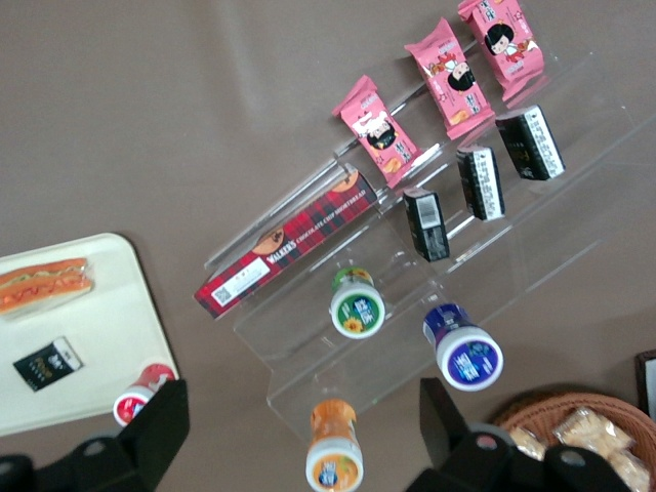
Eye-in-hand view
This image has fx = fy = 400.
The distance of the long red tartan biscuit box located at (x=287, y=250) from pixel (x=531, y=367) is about 43cm.
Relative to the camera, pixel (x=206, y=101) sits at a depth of 51cm.
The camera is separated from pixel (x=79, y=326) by 58cm.
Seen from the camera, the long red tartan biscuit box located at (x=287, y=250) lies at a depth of 44cm.
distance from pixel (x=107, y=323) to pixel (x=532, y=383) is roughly 65cm
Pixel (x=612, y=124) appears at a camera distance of 52cm.
